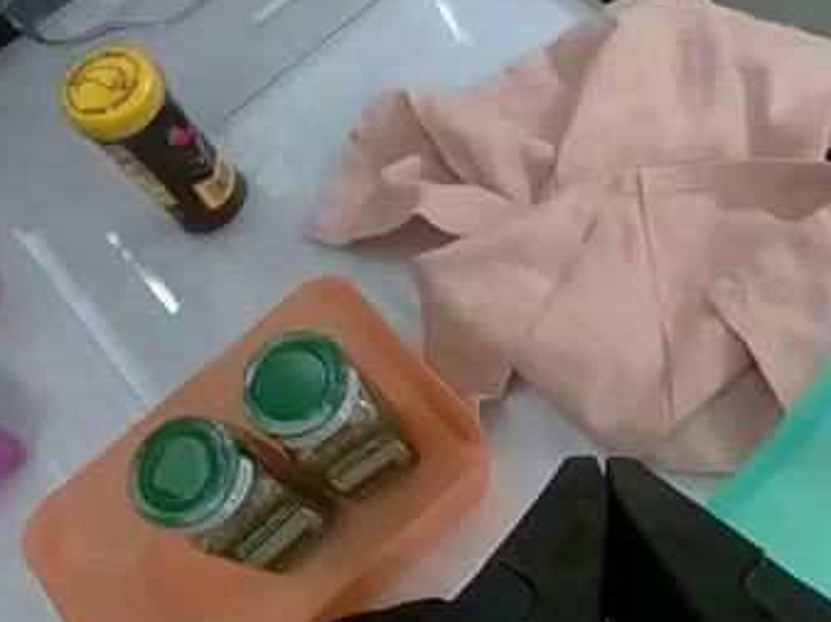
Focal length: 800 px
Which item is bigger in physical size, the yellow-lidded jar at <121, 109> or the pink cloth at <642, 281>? the pink cloth
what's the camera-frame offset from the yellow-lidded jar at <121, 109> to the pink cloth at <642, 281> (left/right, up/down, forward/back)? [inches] 10.1 inches to the right; 3.2 inches down; 0.9 inches forward
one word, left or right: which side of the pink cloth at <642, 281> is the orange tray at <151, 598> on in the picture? left
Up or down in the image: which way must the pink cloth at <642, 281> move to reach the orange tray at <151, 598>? down
